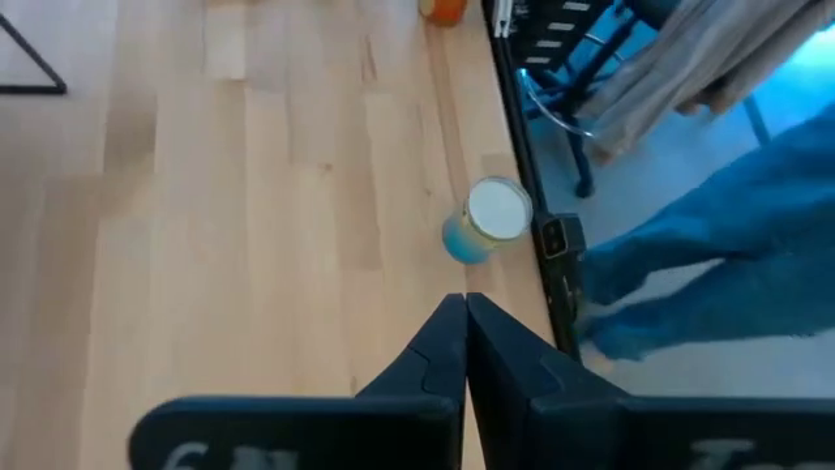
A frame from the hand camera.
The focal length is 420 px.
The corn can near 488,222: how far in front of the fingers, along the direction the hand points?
around 29.4 cm
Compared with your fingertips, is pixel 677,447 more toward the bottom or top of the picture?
bottom
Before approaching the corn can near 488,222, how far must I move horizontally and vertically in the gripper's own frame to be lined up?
5.4 cm to the right and 6.9 cm down
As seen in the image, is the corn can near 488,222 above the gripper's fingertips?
yes
